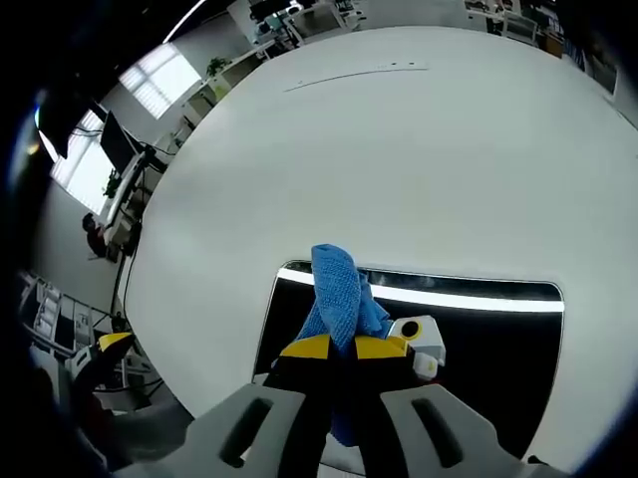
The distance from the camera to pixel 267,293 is 7 in.
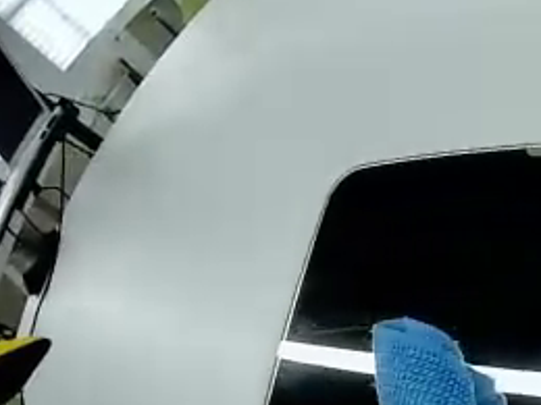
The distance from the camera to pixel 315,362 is 7 in.
